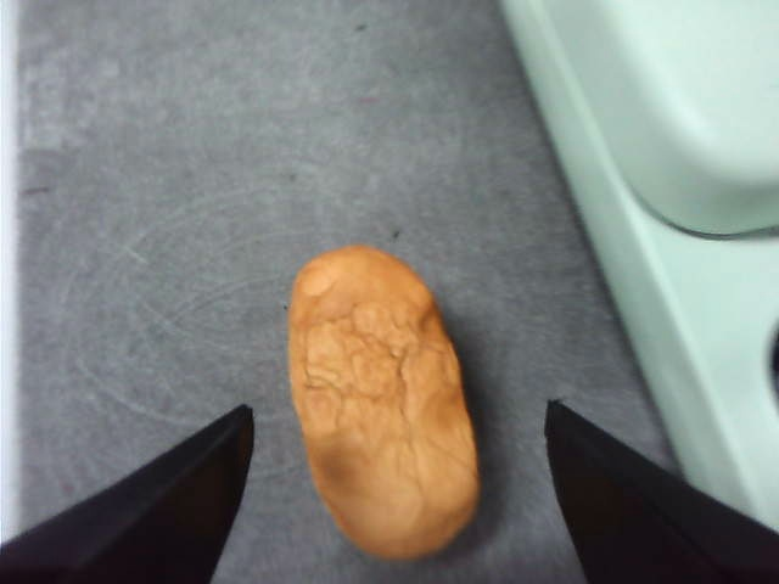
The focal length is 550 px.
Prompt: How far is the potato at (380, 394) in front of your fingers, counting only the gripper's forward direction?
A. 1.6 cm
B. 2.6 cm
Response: B

